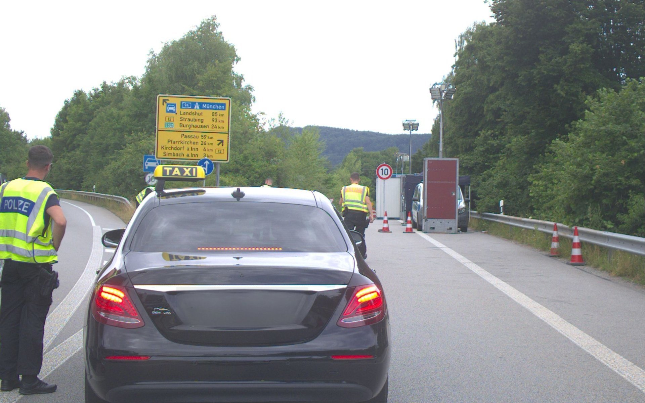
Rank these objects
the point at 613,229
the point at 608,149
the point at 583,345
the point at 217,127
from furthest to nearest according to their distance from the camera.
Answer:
the point at 217,127 → the point at 608,149 → the point at 613,229 → the point at 583,345

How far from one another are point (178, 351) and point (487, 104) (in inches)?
2160

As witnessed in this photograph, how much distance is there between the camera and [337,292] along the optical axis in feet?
20.4

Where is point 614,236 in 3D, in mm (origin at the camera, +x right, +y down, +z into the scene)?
(5847, 776, 22904)

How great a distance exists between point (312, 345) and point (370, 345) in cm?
31

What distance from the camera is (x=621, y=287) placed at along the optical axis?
17.9m

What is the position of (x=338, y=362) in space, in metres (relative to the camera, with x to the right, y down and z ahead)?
(0.09, 0.87, 6.11)

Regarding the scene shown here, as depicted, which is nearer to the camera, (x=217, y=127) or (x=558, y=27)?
(x=558, y=27)

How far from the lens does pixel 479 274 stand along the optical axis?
65.5ft

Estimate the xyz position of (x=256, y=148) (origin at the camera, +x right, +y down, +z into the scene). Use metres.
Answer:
(-3.44, -2.62, 61.77)

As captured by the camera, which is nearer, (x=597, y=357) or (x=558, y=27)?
(x=597, y=357)

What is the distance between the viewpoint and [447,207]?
41.3 meters

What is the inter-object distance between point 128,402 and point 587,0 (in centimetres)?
3751

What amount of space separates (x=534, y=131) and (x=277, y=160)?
20198 mm

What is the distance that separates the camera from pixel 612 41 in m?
40.3

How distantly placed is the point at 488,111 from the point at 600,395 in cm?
5245

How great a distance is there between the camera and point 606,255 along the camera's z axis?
75.5 ft

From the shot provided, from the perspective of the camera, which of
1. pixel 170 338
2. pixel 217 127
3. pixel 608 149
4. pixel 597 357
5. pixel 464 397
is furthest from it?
pixel 217 127

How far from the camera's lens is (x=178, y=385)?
6088mm

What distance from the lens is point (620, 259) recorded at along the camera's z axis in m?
21.6

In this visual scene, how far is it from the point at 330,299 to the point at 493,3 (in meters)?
39.1

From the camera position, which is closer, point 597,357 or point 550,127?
point 597,357

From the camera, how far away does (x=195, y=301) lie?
611cm
